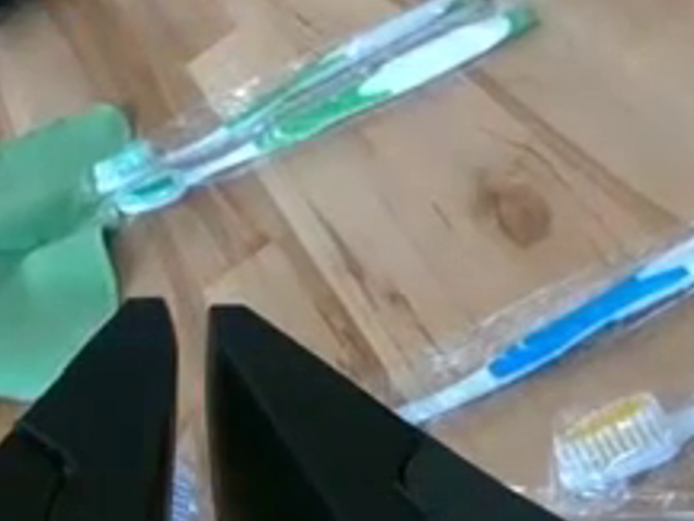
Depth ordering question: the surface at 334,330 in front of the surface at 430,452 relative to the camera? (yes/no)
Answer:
No
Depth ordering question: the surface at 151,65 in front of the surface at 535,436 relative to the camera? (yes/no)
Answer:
No
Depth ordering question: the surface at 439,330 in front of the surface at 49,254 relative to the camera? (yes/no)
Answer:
Yes
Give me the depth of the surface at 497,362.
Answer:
~329 mm
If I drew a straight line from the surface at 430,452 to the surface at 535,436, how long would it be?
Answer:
~242 mm
